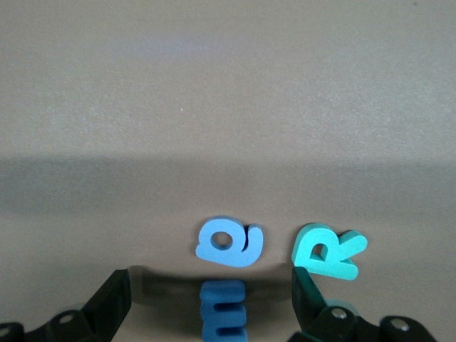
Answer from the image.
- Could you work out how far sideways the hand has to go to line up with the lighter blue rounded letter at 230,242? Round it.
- right 1 centimeter
